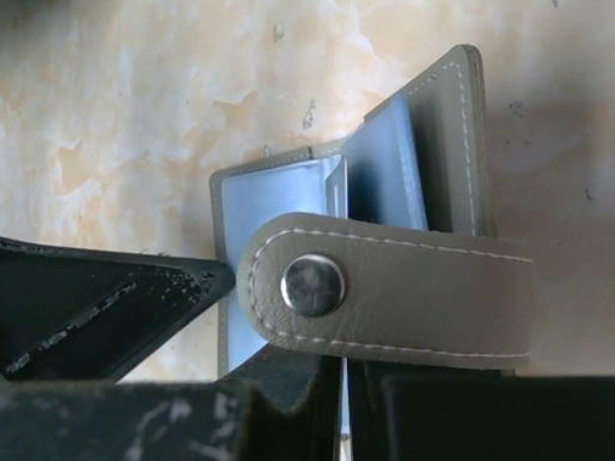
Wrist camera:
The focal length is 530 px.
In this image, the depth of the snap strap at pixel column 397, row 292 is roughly 8.4 cm.
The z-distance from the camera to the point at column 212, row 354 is 23.4 cm.
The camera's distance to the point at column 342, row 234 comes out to 8.6 cm.
